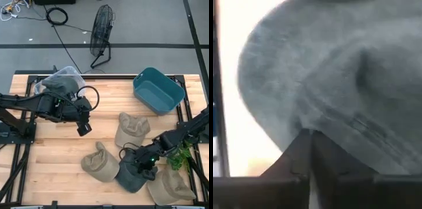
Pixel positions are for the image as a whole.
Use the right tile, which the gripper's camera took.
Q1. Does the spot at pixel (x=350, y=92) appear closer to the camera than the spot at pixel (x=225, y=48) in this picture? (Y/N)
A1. Y

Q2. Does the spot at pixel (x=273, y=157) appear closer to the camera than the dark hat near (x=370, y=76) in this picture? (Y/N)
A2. N

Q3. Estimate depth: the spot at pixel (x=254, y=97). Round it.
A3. about 14 cm

